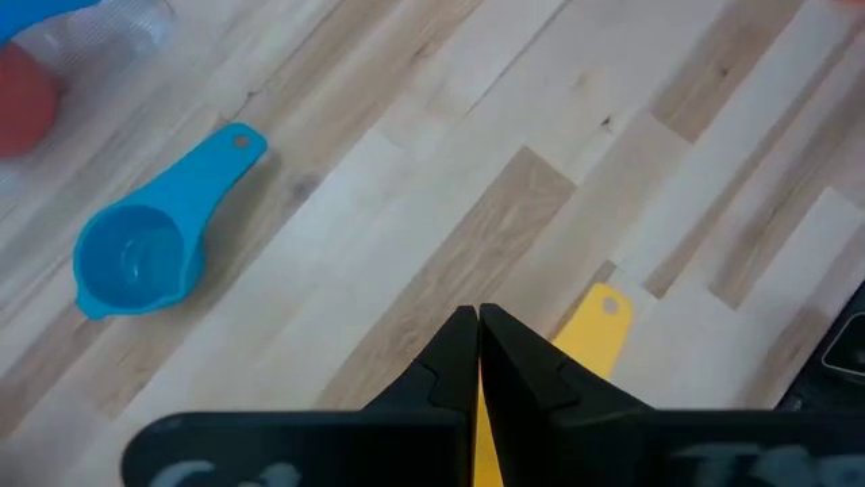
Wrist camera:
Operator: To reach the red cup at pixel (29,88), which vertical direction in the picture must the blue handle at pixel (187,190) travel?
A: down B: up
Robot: B
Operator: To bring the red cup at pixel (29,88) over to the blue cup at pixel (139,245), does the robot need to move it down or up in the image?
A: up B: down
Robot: B
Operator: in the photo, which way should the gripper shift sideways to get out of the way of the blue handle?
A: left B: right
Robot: B
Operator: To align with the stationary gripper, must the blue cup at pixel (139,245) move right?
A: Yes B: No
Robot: A
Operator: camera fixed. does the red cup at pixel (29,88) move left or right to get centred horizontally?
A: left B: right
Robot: B
